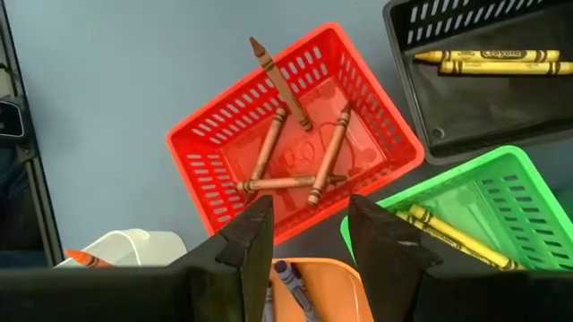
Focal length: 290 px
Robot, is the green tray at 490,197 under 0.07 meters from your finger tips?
No.

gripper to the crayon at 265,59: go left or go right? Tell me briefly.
Confirmed: left.

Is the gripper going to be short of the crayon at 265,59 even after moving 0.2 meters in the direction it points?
No.

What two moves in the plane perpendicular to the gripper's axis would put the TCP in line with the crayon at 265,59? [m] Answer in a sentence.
To center the crayon at 265,59 on the tool axis, the gripper moves 0.023 meters left and 0.050 meters up.

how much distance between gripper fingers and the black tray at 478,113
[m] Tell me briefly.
Something like 0.180 meters.

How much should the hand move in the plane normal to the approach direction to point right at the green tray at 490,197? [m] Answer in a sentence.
It's 0.136 meters right and 0.042 meters down in the gripper's frame.

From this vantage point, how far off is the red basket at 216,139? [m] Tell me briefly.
0.254 meters, roughly.

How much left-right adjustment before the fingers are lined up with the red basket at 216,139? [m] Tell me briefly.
Looks like 0.070 meters left.

